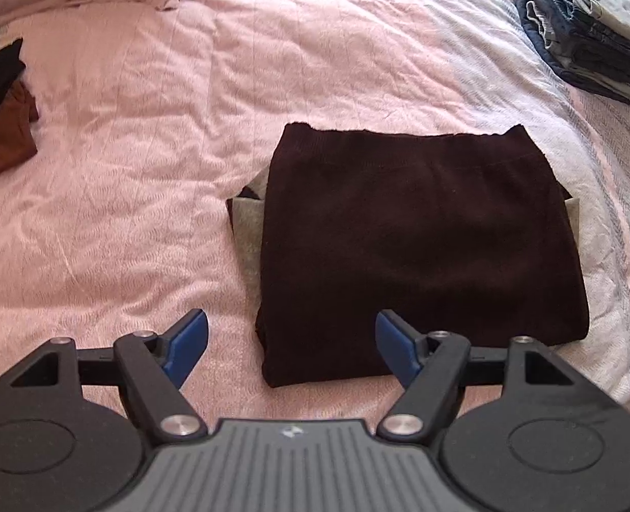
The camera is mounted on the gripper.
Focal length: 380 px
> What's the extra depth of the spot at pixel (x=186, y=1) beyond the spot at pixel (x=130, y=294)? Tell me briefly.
The spot at pixel (x=186, y=1) is farther by 17.0 cm.
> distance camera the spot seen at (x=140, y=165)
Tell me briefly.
The depth is 41.3 cm.
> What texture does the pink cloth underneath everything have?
It has a crinkled texture with fine lines and small wrinkles.
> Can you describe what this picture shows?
A black gripper with blue fingertip pads is over a pale pink cloth surface where a folded dark brown piece of fabric lies, with more folded cloth items near the edges.
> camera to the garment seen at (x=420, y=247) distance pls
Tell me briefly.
Estimated at 37.6 cm.
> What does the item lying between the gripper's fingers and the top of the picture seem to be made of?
It seems to be made of soft, dark fabric.
